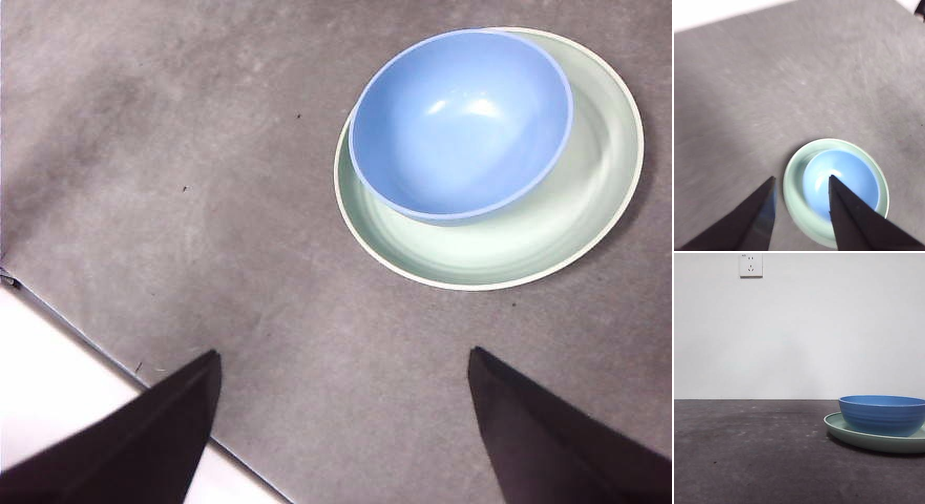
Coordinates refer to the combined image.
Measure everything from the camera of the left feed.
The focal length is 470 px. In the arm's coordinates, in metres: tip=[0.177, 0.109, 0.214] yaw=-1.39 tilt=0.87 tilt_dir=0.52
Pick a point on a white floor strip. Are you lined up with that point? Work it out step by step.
White floor strip: pixel (63, 379)
Where the gripper would land if it went straight down: (460, 426)
Offset right in the image: about -0.319 m
Offset up in the image: about 0.042 m
Image right, in the arm's axes = (cos(yaw), sin(yaw)) = (cos(-1.39), sin(-1.39)) = (0.180, -0.984)
Image up, in the arm's axes = (-sin(yaw), cos(yaw)) = (0.984, 0.180)
Move = offset right * image right + offset up * image up = -0.319 * (0.180, -0.984) + 0.042 * (0.984, 0.180) = (-0.016, 0.321) m
Goal = tip + move = (0.177, 0.109) + (-0.016, 0.321) = (0.161, 0.430) m
Distance to move = sqrt((-0.016)^2 + 0.321^2) = 0.321 m
Lined up (within 0.02 m)? 0.321 >= 0.02, so no
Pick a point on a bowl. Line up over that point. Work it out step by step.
Bowl: pixel (462, 120)
Where the gripper would land if it went straight down: (460, 426)
Offset right in the image: about 0.023 m
Offset up in the image: about 0.217 m
Image right, in the arm's axes = (cos(yaw), sin(yaw)) = (cos(-1.39), sin(-1.39)) = (0.180, -0.984)
Image up, in the arm's axes = (-sin(yaw), cos(yaw)) = (0.984, 0.180)
Move = offset right * image right + offset up * image up = 0.023 * (0.180, -0.984) + 0.217 * (0.984, 0.180) = (0.218, 0.016) m
Goal = tip + move = (0.177, 0.109) + (0.218, 0.016) = (0.395, 0.125) m
Distance to move = sqrt(0.218^2 + 0.016^2) = 0.219 m
Lined up before moving (within 0.02 m)? 0.219 >= 0.02, so no
